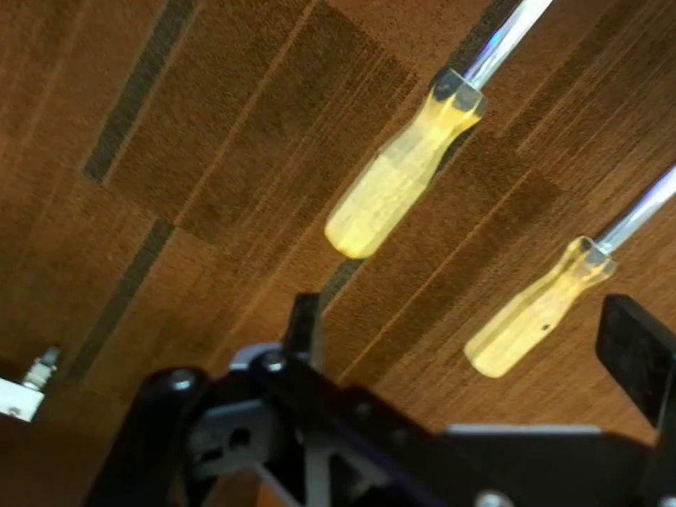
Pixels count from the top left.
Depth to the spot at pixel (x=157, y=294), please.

52.6in.

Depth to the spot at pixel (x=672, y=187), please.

13.9in.

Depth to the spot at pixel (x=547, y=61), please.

42.2in.

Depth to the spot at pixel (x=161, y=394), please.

4.1in.

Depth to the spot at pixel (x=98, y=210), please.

47.9in.

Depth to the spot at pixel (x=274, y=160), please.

46.0in.

